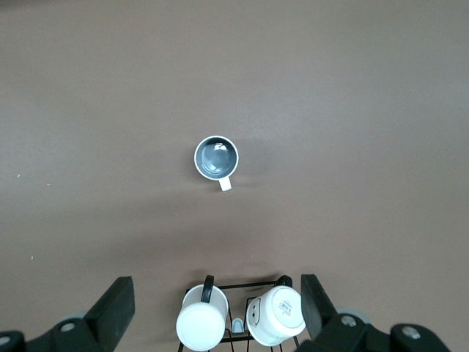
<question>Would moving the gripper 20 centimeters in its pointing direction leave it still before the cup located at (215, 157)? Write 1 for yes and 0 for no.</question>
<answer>1</answer>
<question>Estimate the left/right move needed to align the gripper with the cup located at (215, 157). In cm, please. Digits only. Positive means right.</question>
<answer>-2.8</answer>
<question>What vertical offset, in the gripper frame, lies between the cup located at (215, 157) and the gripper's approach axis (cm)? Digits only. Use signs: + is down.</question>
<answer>-5.1</answer>
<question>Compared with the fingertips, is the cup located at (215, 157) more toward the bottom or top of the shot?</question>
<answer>top</answer>
